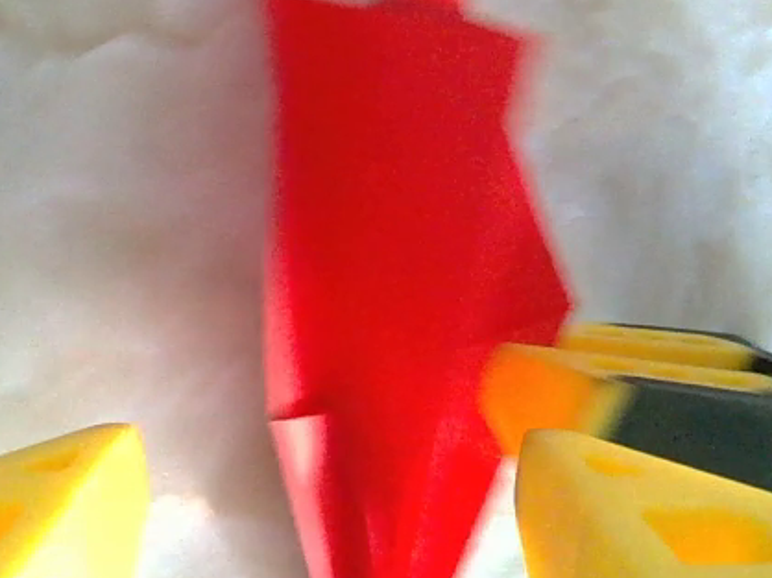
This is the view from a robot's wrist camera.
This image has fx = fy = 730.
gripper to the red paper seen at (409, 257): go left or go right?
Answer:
right
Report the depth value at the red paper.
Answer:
15.8 cm
